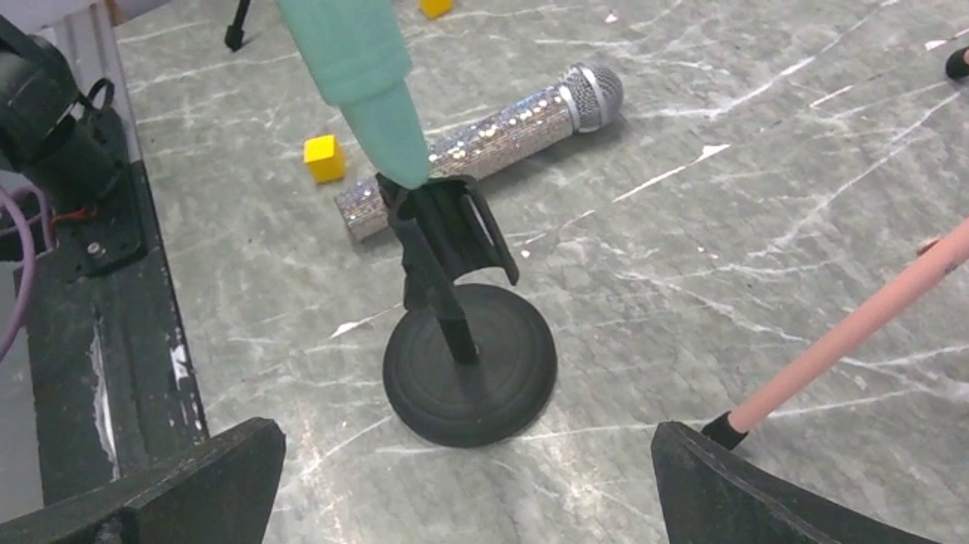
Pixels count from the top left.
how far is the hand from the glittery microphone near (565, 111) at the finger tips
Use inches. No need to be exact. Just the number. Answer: 15
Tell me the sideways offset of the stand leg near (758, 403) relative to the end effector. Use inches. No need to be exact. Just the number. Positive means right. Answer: +6
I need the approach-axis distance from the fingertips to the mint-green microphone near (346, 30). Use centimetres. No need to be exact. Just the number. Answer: 11
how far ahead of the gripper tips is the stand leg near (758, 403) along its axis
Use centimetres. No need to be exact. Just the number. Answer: 12
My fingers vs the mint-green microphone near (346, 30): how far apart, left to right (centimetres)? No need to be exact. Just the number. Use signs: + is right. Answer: -4
